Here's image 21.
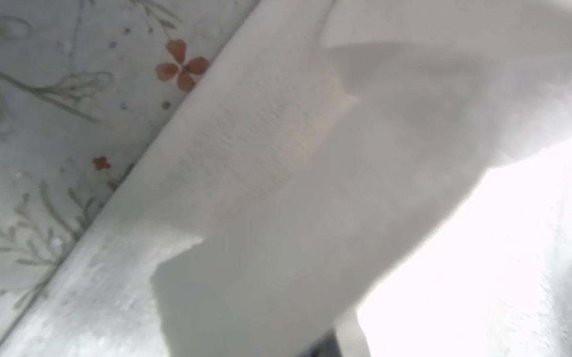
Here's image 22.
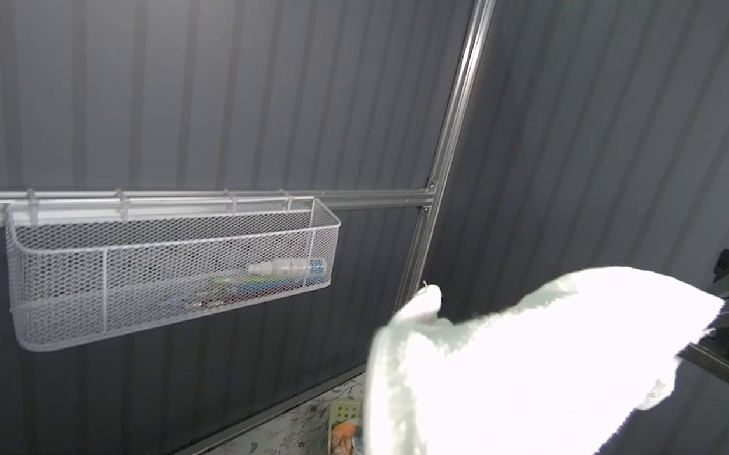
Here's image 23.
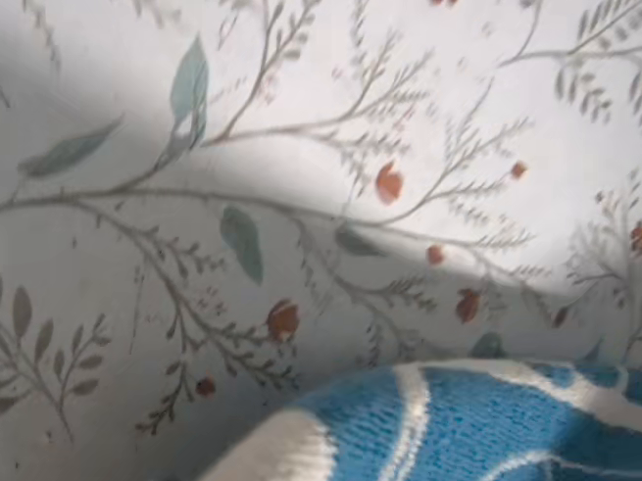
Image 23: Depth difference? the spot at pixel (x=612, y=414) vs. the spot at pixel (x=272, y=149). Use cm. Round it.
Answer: 5 centimetres.
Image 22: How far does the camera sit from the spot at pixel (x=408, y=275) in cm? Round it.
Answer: 106 centimetres.
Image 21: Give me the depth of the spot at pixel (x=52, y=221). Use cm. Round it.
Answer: 9 centimetres.
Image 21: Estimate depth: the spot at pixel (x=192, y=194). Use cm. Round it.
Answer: 11 centimetres.
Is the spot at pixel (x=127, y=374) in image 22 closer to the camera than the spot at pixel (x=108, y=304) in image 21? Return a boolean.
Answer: False
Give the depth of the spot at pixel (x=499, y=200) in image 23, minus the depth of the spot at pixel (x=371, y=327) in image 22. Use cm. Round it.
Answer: -80 centimetres.
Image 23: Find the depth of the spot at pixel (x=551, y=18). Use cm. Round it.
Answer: 25 centimetres.
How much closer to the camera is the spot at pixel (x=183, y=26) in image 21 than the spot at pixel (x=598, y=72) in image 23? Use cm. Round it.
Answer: 18 centimetres.
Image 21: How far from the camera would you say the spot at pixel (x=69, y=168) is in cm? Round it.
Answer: 9 centimetres.
